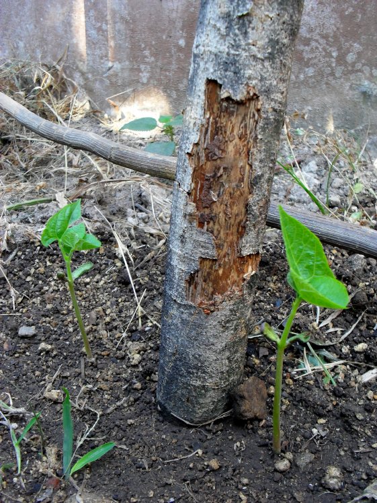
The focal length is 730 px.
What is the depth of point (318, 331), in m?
0.648
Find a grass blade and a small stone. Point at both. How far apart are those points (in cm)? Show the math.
Grass blade: at (67, 434), depth: about 51.5 cm
Small stone: at (250, 399), depth: about 55.1 cm
Difference in the image plane: about 13.2 cm
Depth difference = 55.1 - 51.5 = 3.6 cm
Distance = sqrt(difference in the image plane^2 + depth difference^2) = sqrt(13.2^2 + 3.6^2) = 13.7 cm
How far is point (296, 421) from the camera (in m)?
0.564
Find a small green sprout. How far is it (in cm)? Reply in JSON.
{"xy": [306, 289], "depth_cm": 45.0}
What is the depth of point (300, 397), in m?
0.581
